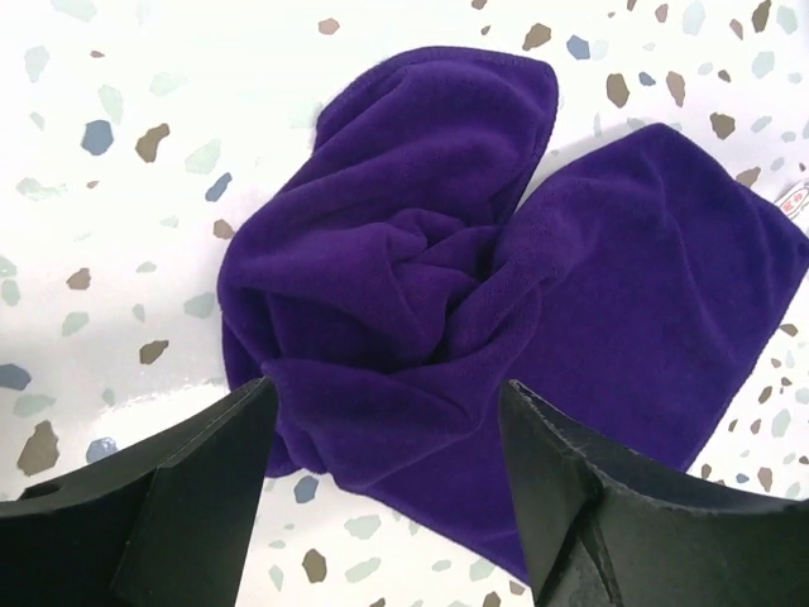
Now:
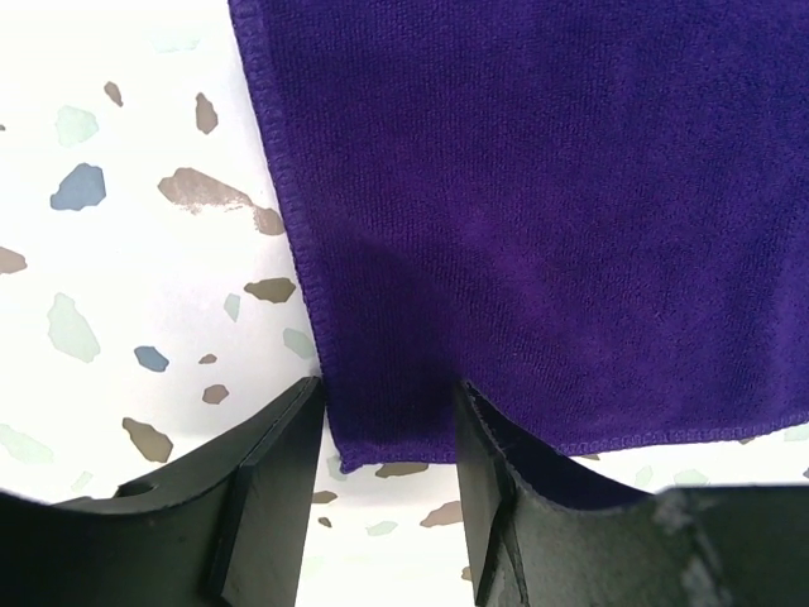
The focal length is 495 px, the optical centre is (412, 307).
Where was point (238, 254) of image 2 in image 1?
hidden
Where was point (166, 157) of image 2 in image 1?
hidden
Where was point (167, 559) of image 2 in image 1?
on the gripper
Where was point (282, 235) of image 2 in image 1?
hidden
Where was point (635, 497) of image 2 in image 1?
on the gripper
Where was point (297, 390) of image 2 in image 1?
on the gripper
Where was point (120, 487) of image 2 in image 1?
on the gripper
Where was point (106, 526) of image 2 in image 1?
on the gripper
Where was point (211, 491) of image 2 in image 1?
on the gripper
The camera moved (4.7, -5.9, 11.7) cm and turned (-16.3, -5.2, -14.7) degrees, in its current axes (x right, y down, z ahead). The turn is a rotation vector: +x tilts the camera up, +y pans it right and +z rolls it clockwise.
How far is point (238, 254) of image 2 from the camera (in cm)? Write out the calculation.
In image 1: hidden, so can't triangulate
Depth: about 13.0 cm
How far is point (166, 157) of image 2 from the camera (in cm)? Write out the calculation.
In image 1: hidden, so can't triangulate
Depth: about 11.8 cm
